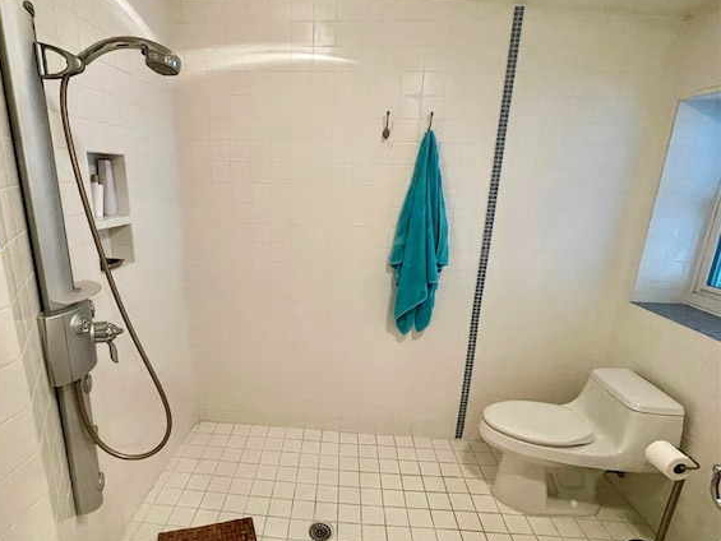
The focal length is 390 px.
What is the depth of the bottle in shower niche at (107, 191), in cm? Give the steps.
Edges: (103, 158), (111, 216)
Physical size ~ 23.0 cm
Size in pixels = sqrt((111 - 103)**2 + (216 - 158)**2) = 59 px
Depth = focal length * physical size / size in pixels = 390 * 23.0 / 59 = 152.0 cm
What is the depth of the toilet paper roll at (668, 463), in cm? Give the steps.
Edges: (648, 445), (688, 475)
Physical size ~ 19.2 cm
Size in pixels = sqrt((688 - 648)**2 + (475 - 445)**2) = 50 px
Depth = focal length * physical size / size in pixels = 390 * 19.2 / 50 = 149.8 cm
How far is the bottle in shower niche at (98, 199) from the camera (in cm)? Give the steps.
Edges: (95, 174), (100, 218)
Physical size ~ 16.6 cm
Size in pixels = sqrt((100 - 95)**2 + (218 - 174)**2) = 44 px
Depth = focal length * physical size / size in pixels = 390 * 16.6 / 44 = 147.1 cm
